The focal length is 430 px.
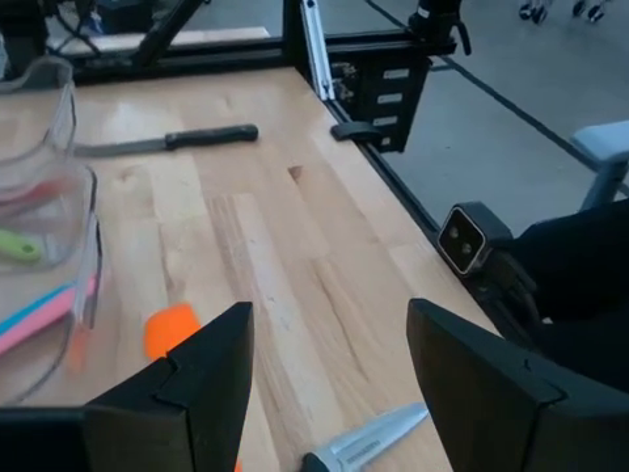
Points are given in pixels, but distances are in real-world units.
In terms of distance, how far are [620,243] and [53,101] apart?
92.1cm

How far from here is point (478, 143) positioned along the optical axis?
2.263m

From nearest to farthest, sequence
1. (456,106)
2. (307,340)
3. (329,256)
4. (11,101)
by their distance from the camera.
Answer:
(307,340) → (329,256) → (11,101) → (456,106)

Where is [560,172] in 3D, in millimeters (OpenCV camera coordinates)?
(1187, -308, 2125)

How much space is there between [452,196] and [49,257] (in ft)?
5.859

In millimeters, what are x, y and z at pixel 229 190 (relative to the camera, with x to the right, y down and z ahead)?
(-87, -46, 429)

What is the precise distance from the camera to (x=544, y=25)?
3765mm

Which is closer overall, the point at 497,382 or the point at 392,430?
the point at 497,382

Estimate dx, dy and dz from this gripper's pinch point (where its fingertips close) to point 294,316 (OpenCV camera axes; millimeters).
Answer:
(-19, 42, 216)

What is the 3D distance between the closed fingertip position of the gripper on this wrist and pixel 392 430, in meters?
0.194

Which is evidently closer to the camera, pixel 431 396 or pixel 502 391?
pixel 502 391

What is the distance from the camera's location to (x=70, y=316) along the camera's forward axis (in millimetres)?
303

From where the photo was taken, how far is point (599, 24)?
3813mm

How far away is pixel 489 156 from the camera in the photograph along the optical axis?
7.133 feet

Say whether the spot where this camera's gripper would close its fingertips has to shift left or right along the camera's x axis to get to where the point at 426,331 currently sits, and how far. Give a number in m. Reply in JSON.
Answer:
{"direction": "right", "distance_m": 0.021}

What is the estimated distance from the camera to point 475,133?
2.329 metres

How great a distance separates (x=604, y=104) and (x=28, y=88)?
3137 mm

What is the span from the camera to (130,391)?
6.1 centimetres

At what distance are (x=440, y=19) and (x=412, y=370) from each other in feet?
2.047

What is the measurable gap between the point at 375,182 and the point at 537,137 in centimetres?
226.2

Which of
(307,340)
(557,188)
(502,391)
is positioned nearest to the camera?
(502,391)

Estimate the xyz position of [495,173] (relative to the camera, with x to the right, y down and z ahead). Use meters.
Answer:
(0.858, -0.295, 2.070)

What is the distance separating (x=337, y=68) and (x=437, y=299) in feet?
1.588

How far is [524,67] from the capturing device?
120.39 inches

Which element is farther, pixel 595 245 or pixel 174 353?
pixel 595 245

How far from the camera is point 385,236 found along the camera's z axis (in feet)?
1.313

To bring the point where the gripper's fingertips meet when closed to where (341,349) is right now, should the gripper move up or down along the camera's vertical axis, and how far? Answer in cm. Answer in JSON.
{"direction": "down", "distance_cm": 6.2}
